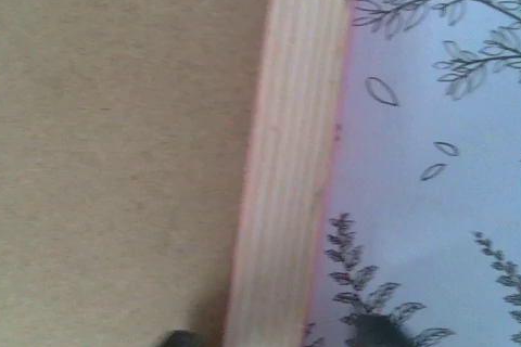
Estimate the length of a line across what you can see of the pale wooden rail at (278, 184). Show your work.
Actual size ≈ 1.4 cm
Opposite edges: (246, 180), (324, 191)
Size in pixels = sqrt((324 - 246)^2 + (191 - 180)^2) = 79 px
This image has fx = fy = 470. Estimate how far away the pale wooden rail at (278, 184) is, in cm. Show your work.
Distance = focal length * actual size / size in pixels = 470 * 1.4 / 79 = 8.3 cm
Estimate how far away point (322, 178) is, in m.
0.08
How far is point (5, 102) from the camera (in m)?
0.10
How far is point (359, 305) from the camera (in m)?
0.10
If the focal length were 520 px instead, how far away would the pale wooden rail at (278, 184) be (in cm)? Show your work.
Distance = focal length * actual size / size in pixels = 520 * 1.4 / 79 = 9.2 cm
